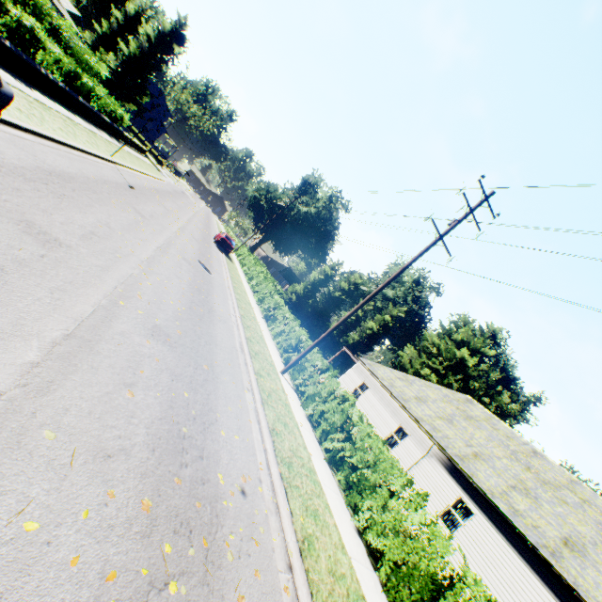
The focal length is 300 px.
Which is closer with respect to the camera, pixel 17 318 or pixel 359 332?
pixel 17 318

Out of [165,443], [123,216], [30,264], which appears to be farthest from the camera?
[123,216]

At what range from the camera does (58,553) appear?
2293 mm

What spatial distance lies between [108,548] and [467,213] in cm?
1467

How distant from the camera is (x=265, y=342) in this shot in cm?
1478

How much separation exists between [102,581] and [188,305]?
291 inches

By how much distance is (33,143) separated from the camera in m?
8.06

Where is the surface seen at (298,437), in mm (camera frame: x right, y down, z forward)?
(-68, 3932, 8648)

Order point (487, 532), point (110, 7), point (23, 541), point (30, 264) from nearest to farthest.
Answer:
point (23, 541), point (30, 264), point (487, 532), point (110, 7)

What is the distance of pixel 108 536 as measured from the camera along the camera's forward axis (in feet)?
8.76

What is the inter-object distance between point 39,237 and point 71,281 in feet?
3.28

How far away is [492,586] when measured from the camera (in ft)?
38.7

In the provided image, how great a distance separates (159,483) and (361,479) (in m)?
6.11

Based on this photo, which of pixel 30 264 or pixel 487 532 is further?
pixel 487 532

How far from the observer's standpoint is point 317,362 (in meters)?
13.2

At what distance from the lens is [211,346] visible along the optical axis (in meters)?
8.33

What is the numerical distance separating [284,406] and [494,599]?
244 inches

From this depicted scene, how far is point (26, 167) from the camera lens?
6.65 m

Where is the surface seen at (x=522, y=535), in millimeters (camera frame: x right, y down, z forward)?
(8946, 9478, 12156)

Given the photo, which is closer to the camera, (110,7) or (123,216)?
(123,216)

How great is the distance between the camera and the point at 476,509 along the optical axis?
13789 mm

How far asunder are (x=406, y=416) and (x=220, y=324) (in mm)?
14387

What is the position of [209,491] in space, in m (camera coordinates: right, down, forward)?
(-1.27, 2.63, 4.16)
